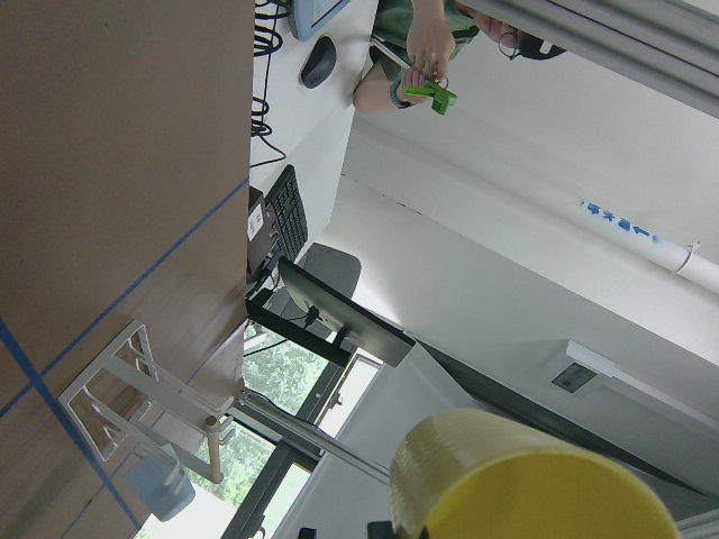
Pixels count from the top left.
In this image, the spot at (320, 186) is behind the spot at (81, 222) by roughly 104 centimeters.
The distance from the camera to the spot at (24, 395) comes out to 55 centimeters.
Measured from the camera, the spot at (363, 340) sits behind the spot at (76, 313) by 68 centimeters.
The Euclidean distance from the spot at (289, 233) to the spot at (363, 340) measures 38 centimeters.
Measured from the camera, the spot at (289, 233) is 142 centimeters away.
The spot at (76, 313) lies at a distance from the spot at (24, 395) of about 10 centimeters.
